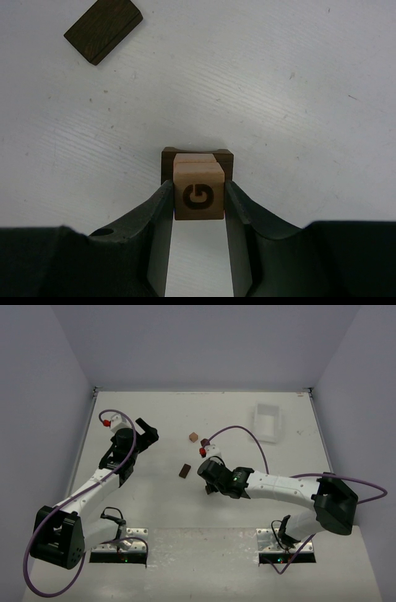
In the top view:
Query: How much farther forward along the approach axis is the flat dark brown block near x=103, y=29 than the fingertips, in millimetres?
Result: 114
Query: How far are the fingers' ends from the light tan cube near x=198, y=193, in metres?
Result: 0.011
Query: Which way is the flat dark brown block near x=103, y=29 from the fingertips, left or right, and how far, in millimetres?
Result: 77 to the left
